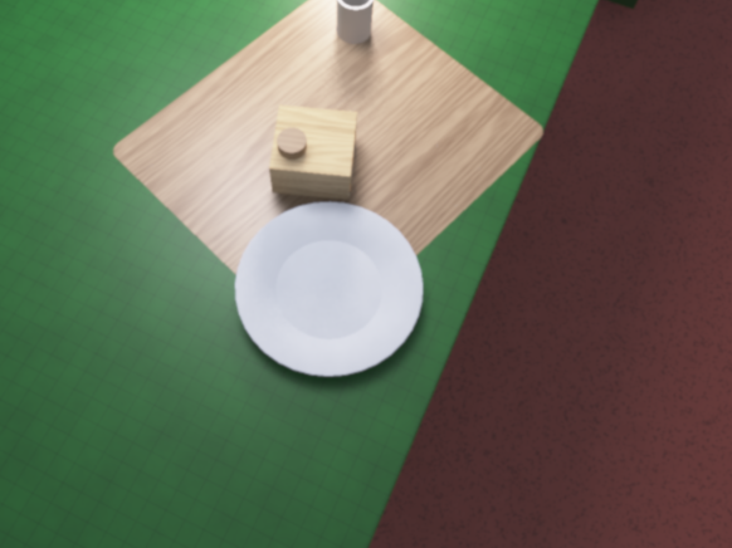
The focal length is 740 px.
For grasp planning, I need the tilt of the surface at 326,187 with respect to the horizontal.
90°
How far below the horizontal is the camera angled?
67°
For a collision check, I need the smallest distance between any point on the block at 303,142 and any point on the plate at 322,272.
0.6in
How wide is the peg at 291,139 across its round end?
1.6in
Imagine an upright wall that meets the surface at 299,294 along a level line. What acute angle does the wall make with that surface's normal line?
0°
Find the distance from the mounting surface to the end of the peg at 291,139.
0.7in
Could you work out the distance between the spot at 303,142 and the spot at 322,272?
7.0in
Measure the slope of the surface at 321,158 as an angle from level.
0°
